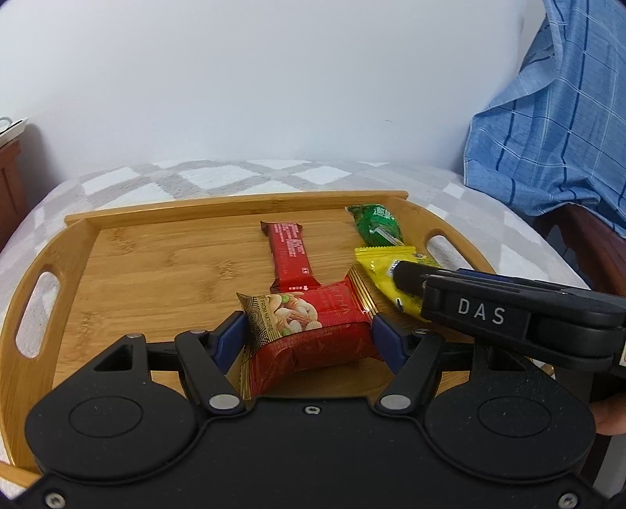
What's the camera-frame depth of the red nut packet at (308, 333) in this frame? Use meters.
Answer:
Estimated at 0.129 m.
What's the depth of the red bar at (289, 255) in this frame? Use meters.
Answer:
Estimated at 0.216 m.
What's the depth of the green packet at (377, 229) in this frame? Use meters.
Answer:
Estimated at 0.232 m.
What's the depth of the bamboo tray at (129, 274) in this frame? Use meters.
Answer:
Estimated at 0.200 m.
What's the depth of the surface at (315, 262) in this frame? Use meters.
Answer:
Estimated at 0.237 m.
